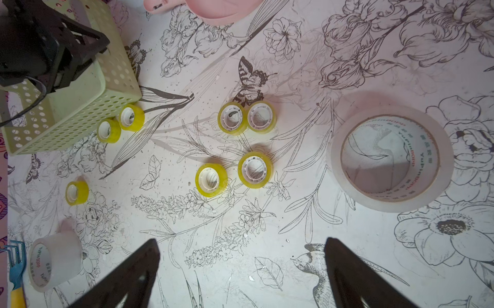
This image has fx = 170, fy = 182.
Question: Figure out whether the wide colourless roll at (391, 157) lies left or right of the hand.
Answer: Right.

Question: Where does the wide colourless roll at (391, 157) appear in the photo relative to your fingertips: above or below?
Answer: Above.

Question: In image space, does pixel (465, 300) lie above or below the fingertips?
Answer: Below.

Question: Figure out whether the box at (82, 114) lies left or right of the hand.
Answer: Left.

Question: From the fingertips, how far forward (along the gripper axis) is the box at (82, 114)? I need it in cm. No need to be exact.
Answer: Roughly 23 centimetres.

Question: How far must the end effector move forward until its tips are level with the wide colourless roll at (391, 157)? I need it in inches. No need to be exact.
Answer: Roughly 5 inches.

